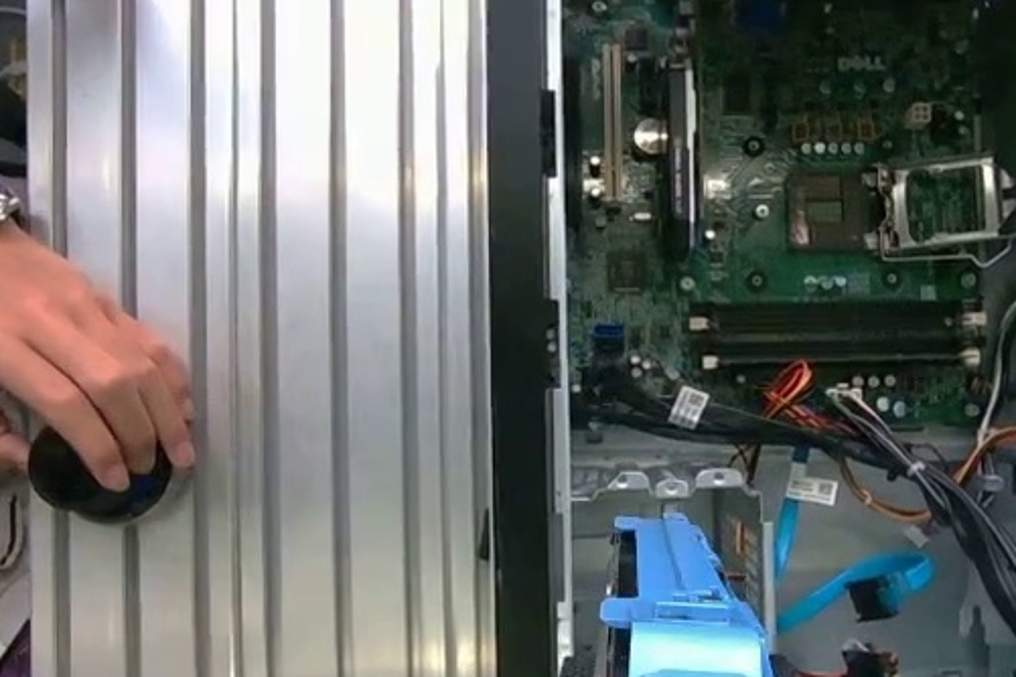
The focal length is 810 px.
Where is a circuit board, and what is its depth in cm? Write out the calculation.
Pixel: (781, 274)
Edge pixels: (765, 377), (776, 32)
Size in the image = sqrt((776 - 765)^2 + (377 - 32)^2) = 345 px
Real size: about 19.3 cm
Distance = focal length * real size / size in the image = 810 * 19.3 / 345 = 45.3 cm
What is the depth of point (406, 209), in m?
0.462
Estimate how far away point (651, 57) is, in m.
0.440
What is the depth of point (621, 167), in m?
0.431
